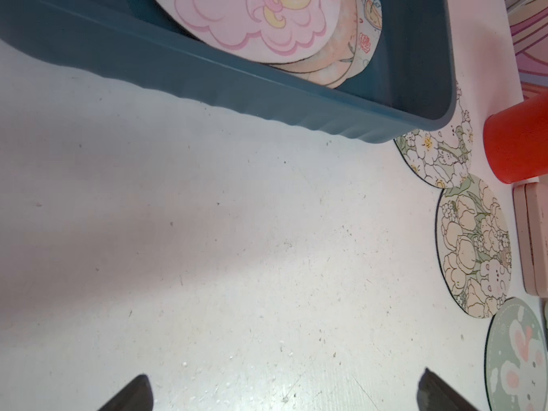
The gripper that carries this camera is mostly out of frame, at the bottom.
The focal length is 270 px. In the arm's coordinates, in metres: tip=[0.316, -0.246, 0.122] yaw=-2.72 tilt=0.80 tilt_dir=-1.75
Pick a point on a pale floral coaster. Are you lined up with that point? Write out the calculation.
Pale floral coaster: at (473, 247)
Where the gripper would land if lowered vertically: (204, 339)
Offset right in the image ~ 0.345 m
Offset up in the image ~ 0.078 m
Image right, in the arm's axes = (cos(yaw), sin(yaw)) = (cos(-2.72), sin(-2.72)) = (-0.912, -0.409)
Image up, in the arm's axes = (-sin(yaw), cos(yaw)) = (0.409, -0.912)
Move = offset right * image right + offset up * image up = 0.345 * (-0.912, -0.409) + 0.078 * (0.409, -0.912) = (-0.283, -0.212) m
New position = tip + move = (0.316, -0.246) + (-0.283, -0.212) = (0.033, -0.458) m
Length of the move = sqrt((-0.283)**2 + (-0.212)**2) = 0.354 m
Lined up (within 0.02 m)? 0.354 >= 0.02, so no
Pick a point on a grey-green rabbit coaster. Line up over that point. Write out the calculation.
Grey-green rabbit coaster: at (516, 372)
Where the gripper would land if lowered vertically: (204, 339)
Offset right in the image ~ 0.425 m
Offset up in the image ~ -0.080 m
Image right, in the arm's axes = (cos(yaw), sin(yaw)) = (cos(-2.72), sin(-2.72)) = (-0.912, -0.409)
Image up, in the arm's axes = (-sin(yaw), cos(yaw)) = (0.409, -0.912)
Move = offset right * image right + offset up * image up = 0.425 * (-0.912, -0.409) + (-0.080) * (0.409, -0.912) = (-0.420, -0.101) m
New position = tip + move = (0.316, -0.246) + (-0.420, -0.101) = (-0.104, -0.347) m
Length of the move = sqrt((-0.420)**2 + (-0.101)**2) = 0.432 m
Lined up already (within 0.02 m)? 0.432 >= 0.02, so no
